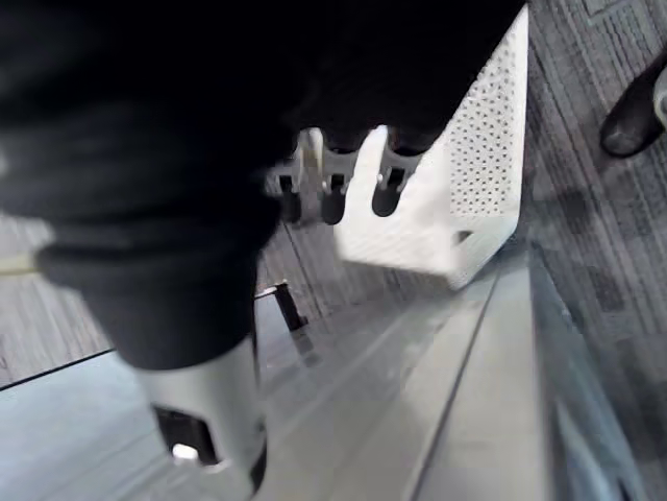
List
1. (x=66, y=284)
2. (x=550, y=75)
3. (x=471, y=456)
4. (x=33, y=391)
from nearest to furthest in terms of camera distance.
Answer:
(x=66, y=284)
(x=471, y=456)
(x=33, y=391)
(x=550, y=75)

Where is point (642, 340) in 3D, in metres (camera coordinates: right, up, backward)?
(0.492, -0.122, -0.481)

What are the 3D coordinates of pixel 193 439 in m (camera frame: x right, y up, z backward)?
(-0.028, -0.038, -0.068)

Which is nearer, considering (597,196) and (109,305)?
(109,305)

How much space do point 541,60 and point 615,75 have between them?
0.332 feet

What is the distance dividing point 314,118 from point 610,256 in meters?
0.605

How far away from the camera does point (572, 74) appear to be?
465 mm

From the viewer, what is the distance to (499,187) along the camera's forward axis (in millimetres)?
436

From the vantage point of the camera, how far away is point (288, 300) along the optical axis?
0.813 metres

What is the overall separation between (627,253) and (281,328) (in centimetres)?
65.4

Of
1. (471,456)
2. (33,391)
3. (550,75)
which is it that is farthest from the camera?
(550,75)

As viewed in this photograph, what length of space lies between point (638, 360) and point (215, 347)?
0.683 metres

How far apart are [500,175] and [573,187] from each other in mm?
158

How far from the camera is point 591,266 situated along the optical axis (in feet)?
1.636

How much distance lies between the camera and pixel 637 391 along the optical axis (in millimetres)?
496

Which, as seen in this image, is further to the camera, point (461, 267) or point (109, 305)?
point (461, 267)

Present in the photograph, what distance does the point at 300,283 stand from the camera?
82.6cm

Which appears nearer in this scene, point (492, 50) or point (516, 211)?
point (492, 50)

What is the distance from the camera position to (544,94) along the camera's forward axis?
48.7 centimetres

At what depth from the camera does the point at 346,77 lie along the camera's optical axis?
0.063m

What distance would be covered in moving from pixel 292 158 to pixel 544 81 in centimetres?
54.7

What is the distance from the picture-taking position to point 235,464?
3.01 inches

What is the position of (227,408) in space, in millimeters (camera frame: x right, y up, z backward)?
(-21, -32, -69)
